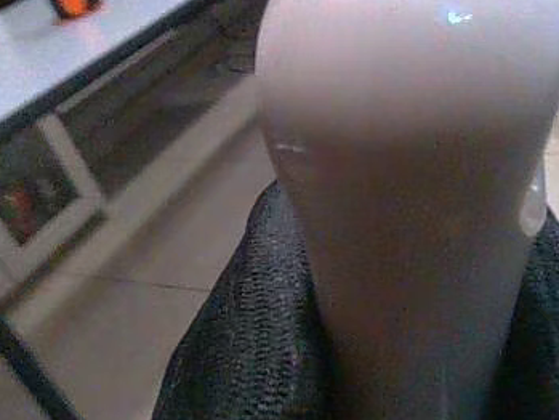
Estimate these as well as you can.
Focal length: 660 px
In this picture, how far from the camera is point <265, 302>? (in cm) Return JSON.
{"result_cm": 6.3}
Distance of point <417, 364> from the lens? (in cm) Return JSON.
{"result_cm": 5.9}
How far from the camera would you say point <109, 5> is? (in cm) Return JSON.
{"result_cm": 98.7}
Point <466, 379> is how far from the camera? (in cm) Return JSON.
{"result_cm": 6.1}
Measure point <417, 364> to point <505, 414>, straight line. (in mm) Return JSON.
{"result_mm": 14}
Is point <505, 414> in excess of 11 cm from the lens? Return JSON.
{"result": false}
